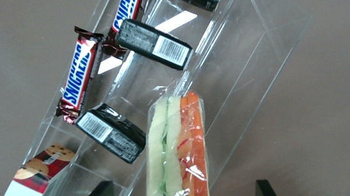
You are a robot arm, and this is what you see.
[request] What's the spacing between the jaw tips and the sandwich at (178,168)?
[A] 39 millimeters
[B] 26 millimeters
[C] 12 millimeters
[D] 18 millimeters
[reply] A
